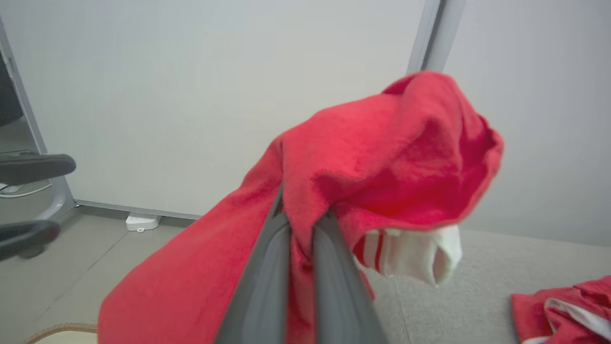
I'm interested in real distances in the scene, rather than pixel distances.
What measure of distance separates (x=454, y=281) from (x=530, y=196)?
58.3cm

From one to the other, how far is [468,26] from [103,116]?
88.5 centimetres

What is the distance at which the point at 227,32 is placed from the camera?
49.0 cm

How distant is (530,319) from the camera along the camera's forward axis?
0.209m

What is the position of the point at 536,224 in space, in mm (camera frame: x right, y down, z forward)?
(710, 165, 675)

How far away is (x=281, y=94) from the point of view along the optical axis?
54.4cm

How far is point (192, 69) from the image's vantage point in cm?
53.0

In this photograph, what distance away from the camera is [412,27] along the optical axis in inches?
18.34

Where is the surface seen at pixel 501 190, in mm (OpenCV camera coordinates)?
(550, 55, 628)

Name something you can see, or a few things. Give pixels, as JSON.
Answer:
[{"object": "white striped cuff", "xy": [410, 258]}]

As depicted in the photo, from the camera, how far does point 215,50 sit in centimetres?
50.8

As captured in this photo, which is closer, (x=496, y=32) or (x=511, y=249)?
(x=511, y=249)

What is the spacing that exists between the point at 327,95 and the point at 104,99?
1.839 feet

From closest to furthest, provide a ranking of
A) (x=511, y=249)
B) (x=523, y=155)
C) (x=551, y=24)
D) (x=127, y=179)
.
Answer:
(x=511, y=249) < (x=551, y=24) < (x=523, y=155) < (x=127, y=179)

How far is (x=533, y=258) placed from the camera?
313mm

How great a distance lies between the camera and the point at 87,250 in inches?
25.96

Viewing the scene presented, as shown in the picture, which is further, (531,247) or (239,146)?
(239,146)

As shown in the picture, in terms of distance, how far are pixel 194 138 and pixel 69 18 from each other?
0.374 meters
